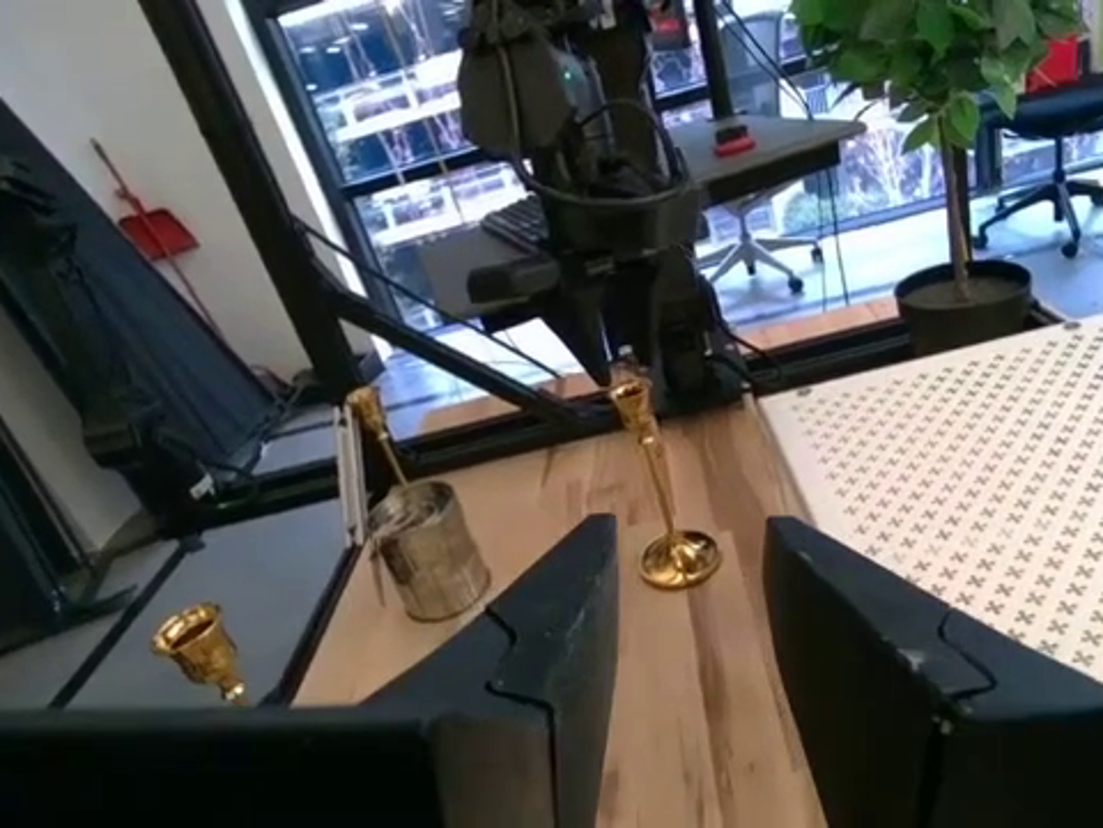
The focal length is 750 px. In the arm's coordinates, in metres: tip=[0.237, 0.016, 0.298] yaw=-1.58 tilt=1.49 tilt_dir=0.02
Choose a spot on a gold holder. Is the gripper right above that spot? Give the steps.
Gold holder: pixel (191, 640)
Spot straight below the gripper: below the image
Error right in the image ≈ -0.258 m
Error up in the image ≈ 0.174 m
Image right, in the arm's axes = (cos(yaw), sin(yaw)) = (cos(-1.58), sin(-1.58)) = (-0.009, -1.000)
Image up, in the arm's axes = (-sin(yaw), cos(yaw)) = (1.000, -0.009)
Move = error right × image right + error up × image up = -0.258 × (-0.009, -1.000) + 0.174 × (1.000, -0.009) = (0.176, 0.256) m
Goal = tip + move = (0.237, 0.016) + (0.176, 0.256) = (0.413, 0.272) m
Length of the move = √(0.176² + 0.256²) = 0.311 m
Lined up (within 0.02 m)? 0.311 ≥ 0.02, so no
